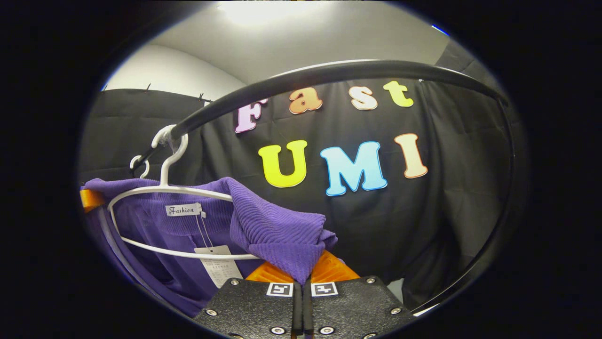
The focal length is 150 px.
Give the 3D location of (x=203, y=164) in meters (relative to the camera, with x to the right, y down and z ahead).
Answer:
(-0.798, -0.089, 1.036)

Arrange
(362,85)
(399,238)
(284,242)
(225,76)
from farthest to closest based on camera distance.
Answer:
(225,76) → (362,85) → (399,238) → (284,242)

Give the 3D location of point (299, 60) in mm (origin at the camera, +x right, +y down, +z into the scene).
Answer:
(-48, -2432, 2114)

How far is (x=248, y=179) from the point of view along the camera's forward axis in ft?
3.28

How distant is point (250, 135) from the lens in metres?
1.04

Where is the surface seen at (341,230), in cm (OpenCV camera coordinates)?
(23.2, 37.5, 80.4)

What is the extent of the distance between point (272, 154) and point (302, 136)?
0.800 feet

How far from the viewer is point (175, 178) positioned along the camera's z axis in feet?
2.66

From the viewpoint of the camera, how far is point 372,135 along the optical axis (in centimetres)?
83.4

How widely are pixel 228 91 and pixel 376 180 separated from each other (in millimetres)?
2672

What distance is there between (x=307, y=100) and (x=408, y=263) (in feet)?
5.19

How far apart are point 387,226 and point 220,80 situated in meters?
3.03

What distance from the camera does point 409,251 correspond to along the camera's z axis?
2.363ft

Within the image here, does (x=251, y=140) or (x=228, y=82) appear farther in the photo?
(x=228, y=82)

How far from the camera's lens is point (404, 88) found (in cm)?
77.3

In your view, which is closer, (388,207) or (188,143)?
(388,207)

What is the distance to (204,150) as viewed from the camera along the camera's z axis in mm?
1047

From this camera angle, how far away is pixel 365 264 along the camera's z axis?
2.411 feet

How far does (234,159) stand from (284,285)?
110.1 centimetres

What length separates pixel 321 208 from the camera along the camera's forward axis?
0.86m

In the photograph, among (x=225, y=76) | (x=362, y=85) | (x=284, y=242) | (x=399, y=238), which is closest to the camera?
(x=284, y=242)

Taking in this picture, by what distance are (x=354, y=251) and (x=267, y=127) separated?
111.0 cm

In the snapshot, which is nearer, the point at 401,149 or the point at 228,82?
the point at 401,149
